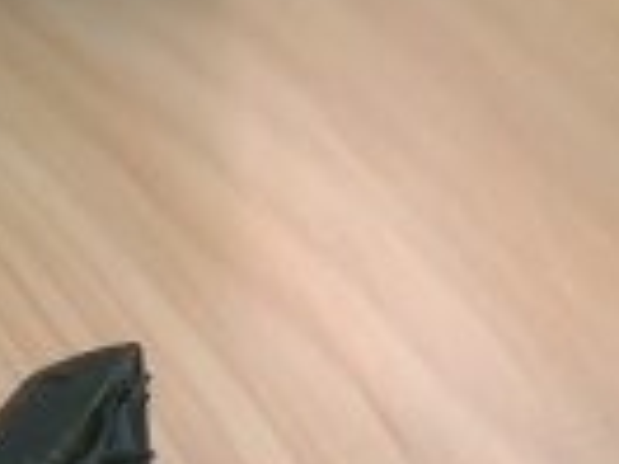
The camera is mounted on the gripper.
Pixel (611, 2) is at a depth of 24 cm.
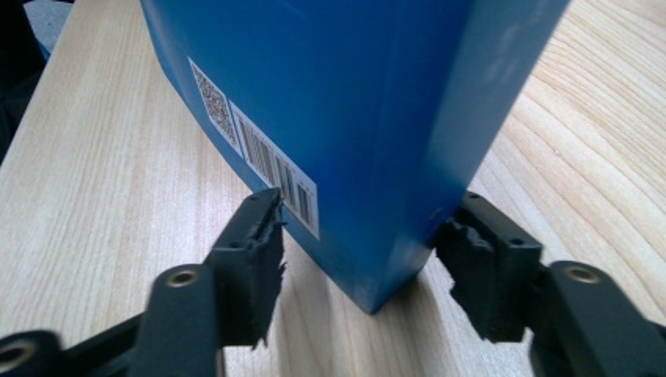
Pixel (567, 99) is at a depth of 17 cm.
